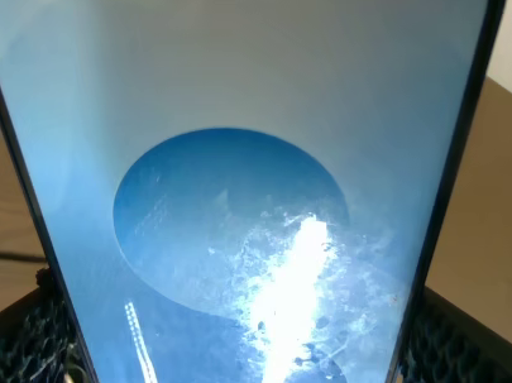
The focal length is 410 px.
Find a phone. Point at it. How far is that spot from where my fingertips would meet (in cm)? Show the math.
Where the fingertips would meet: at (234, 306), depth ≈ 9.5 cm
Phone: at (233, 77), depth ≈ 6.5 cm
Forward = object depth - fingertip depth = 6.5 - 9.5 = -3.0 cm
Right of the fingertips ≈ 0.0 cm
Down from the fingertips ≈ -4.7 cm
Distance = √(forward² + right² + down²) = √((-3.0)² + 0.0² + (-4.7)²) = 5.6 cm
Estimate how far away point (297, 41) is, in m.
0.062
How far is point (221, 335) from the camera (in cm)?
9.1
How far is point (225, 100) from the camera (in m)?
0.067
